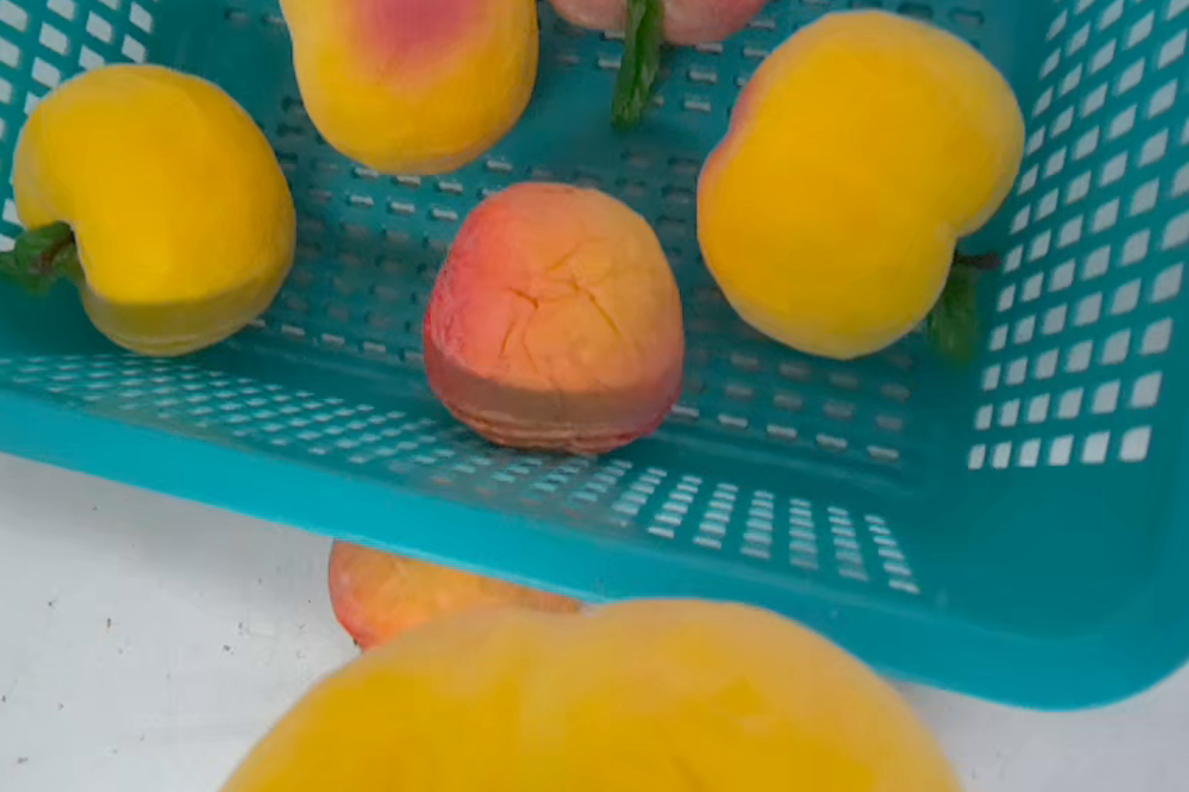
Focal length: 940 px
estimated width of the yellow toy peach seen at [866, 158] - 63 mm
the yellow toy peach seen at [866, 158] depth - 223 mm
